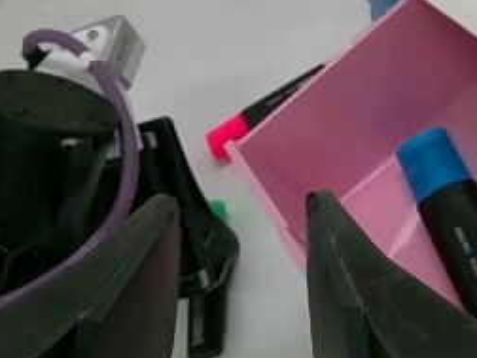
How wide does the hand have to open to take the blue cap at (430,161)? 2.4 centimetres.
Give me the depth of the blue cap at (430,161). 32.5 centimetres.
